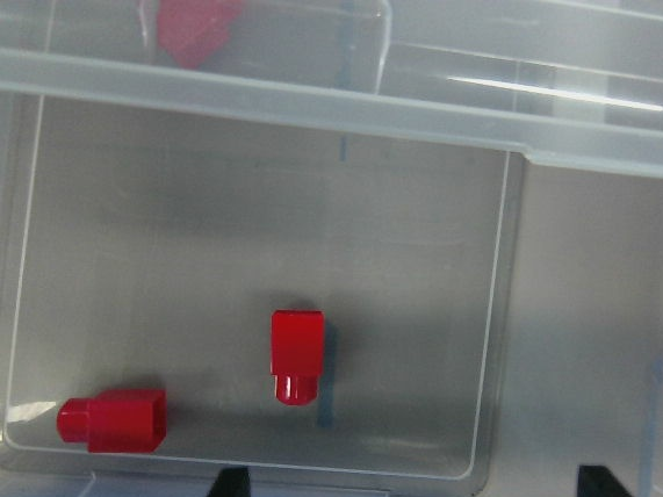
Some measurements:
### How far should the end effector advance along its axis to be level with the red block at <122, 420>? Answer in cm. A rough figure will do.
Around 17 centimeters.

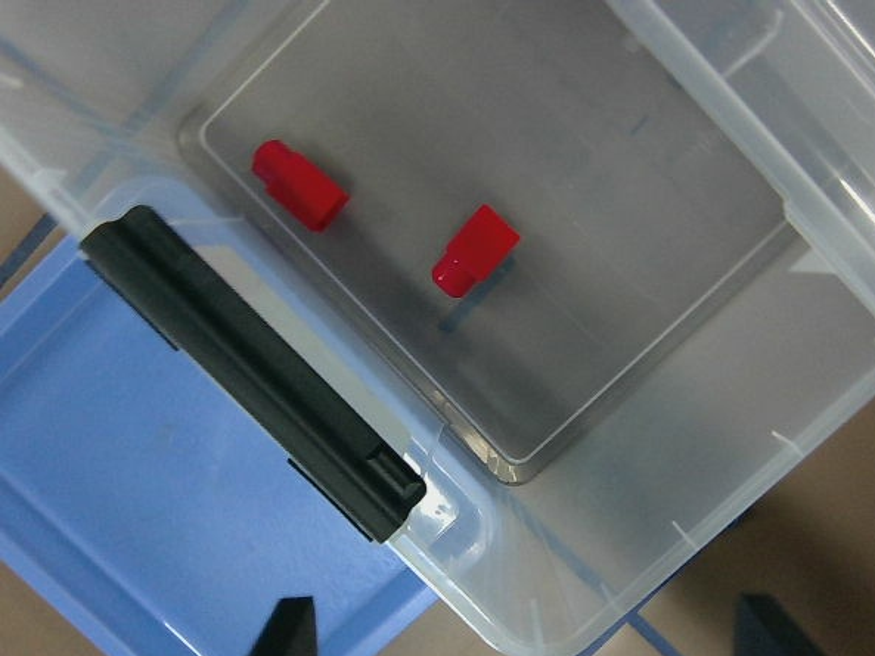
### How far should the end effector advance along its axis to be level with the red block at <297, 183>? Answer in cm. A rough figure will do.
Around 27 centimeters.

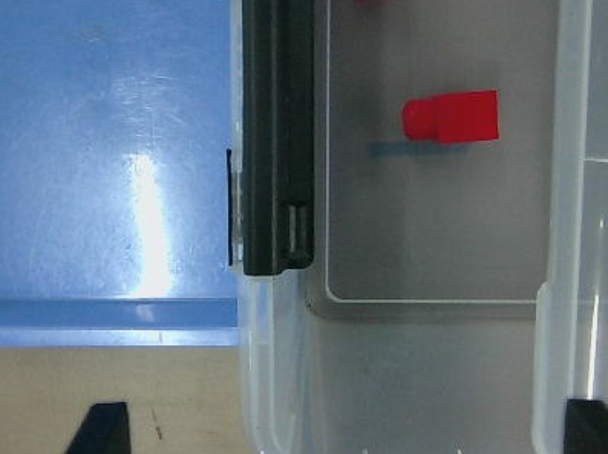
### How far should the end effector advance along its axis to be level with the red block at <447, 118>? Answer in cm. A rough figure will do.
Around 29 centimeters.

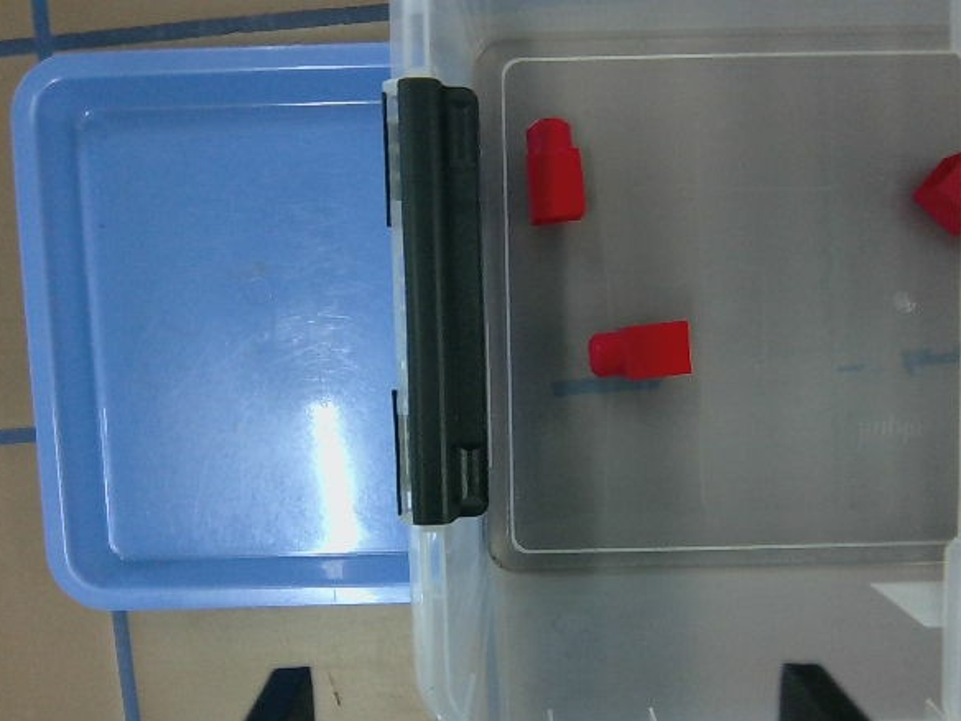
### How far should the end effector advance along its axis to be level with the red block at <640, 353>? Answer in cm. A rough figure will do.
Around 29 centimeters.

